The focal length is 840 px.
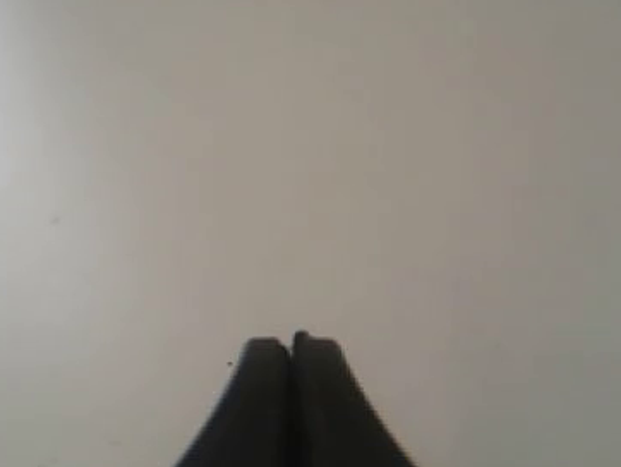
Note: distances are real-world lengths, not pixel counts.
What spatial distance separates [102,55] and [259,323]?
0.476ft

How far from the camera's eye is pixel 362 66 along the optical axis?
12.61 inches

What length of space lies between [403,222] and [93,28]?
16.2 centimetres

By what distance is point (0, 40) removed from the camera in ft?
1.120

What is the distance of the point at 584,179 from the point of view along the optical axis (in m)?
0.279

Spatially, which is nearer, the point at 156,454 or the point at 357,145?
the point at 156,454

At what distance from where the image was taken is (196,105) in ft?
1.021

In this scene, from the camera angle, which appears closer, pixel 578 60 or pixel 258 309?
pixel 258 309

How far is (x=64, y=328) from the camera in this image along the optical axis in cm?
25.2

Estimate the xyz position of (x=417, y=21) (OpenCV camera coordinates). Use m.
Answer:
(0.043, -0.085, 0.336)

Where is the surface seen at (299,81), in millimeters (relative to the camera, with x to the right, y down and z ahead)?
(-4, -58, 317)

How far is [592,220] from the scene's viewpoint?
0.881 ft

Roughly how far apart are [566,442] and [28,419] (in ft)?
0.470

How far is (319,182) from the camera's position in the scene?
28.4 centimetres

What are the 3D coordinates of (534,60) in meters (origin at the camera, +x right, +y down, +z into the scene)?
(0.084, -0.065, 0.317)

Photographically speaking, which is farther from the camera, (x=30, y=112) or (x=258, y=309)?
(x=30, y=112)

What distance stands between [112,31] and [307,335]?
169 millimetres

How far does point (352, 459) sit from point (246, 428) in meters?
0.012

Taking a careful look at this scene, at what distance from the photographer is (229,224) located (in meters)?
0.275

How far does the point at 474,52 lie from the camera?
32.2 cm

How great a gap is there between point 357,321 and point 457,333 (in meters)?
0.028
